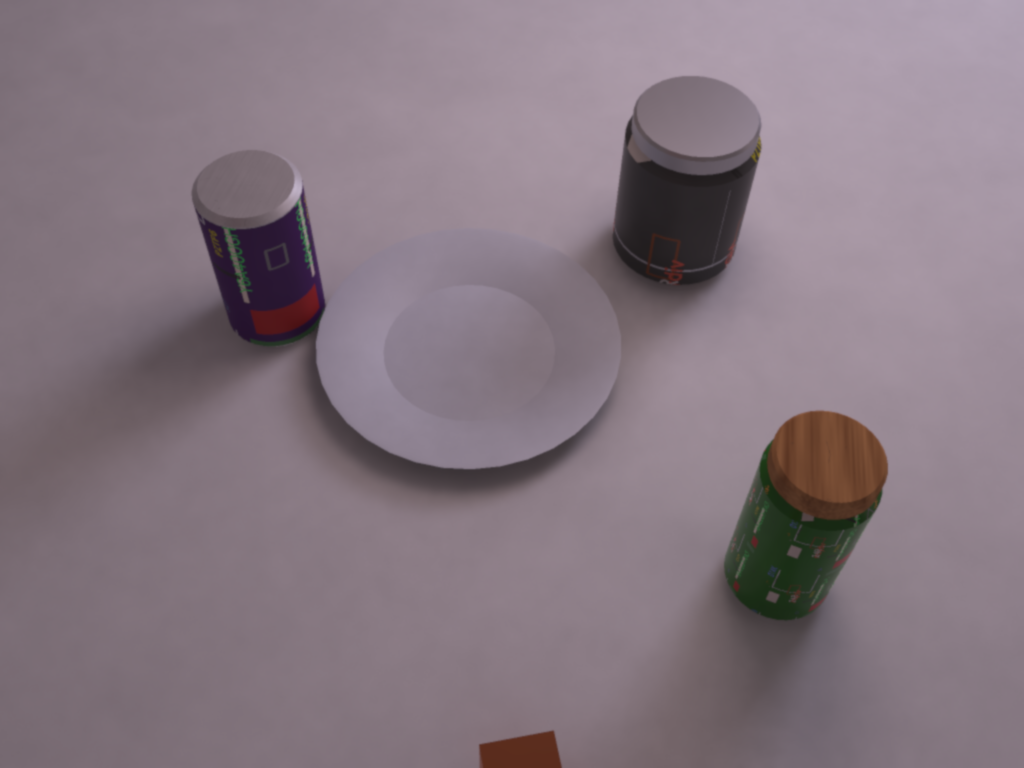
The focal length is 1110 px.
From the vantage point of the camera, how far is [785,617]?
0.624 m

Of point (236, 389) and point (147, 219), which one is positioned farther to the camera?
point (147, 219)

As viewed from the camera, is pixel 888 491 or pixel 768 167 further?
pixel 768 167

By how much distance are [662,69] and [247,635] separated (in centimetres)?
57.2

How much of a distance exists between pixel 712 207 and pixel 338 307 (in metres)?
0.256

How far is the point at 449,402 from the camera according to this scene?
0.715 metres

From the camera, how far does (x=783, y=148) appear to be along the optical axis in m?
0.866

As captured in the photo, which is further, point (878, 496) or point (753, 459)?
point (753, 459)

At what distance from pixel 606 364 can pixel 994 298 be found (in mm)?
288

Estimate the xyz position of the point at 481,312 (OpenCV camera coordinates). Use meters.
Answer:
(-0.021, -0.049, 0.759)

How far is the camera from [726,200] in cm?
71.4

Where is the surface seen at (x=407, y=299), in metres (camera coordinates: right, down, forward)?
(-0.072, -0.058, 0.763)

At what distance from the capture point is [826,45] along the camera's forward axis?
3.092ft

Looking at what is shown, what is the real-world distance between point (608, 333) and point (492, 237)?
11.6cm

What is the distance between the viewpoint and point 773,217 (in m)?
0.822

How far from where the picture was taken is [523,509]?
0.674m

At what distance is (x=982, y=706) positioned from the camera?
0.606 m

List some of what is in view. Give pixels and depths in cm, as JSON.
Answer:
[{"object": "can", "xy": [261, 246], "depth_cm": 66.1}]
